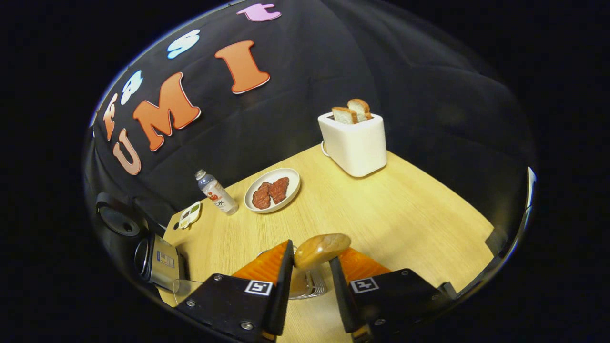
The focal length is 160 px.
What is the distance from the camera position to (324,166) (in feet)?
1.66

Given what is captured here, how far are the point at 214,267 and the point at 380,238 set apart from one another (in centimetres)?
41.7

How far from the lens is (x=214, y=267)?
28.8 cm

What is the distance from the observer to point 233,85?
1.471 feet

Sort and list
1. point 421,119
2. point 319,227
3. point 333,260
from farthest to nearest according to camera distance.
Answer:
point 421,119
point 319,227
point 333,260

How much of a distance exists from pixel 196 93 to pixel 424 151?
100.3 centimetres

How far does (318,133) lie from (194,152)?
57.6cm

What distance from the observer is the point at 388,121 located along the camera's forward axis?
0.62 metres

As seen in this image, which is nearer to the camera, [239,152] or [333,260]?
[333,260]

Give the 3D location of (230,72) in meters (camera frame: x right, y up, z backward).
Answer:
(-0.292, 0.452, -0.408)

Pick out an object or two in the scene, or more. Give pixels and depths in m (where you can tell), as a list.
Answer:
- toaster (354, 142): 0.317 m
- metal chopstick holder (307, 286)
- wooden spoon (322, 250): 0.106 m
- bottle (217, 193): 0.416 m

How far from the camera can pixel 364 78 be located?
53.7 centimetres

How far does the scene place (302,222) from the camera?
1.115ft

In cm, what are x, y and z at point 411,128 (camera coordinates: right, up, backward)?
(45.8, 22.8, -52.7)

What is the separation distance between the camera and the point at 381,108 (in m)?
0.62

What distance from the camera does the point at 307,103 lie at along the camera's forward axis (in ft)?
1.86

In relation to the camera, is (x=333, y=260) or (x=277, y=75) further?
(x=277, y=75)

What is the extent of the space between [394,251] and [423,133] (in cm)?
55.6
